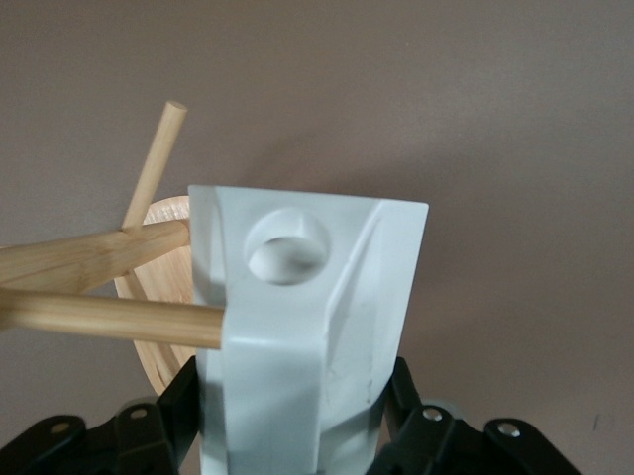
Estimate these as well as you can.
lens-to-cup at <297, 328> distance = 10 centimeters
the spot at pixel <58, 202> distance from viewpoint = 33 centimeters
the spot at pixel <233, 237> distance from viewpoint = 11 centimeters
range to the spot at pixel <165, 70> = 34 centimeters
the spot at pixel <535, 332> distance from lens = 41 centimeters
